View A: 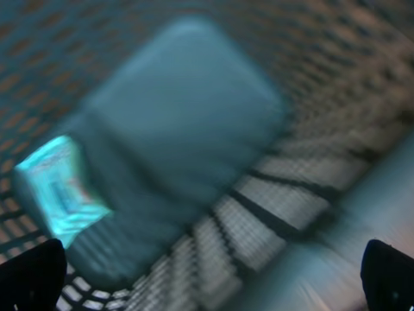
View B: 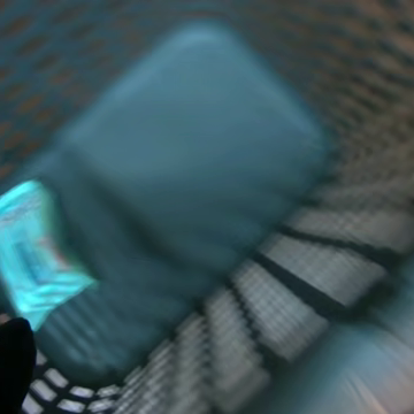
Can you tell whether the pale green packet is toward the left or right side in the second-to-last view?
left
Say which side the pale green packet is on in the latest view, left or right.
left
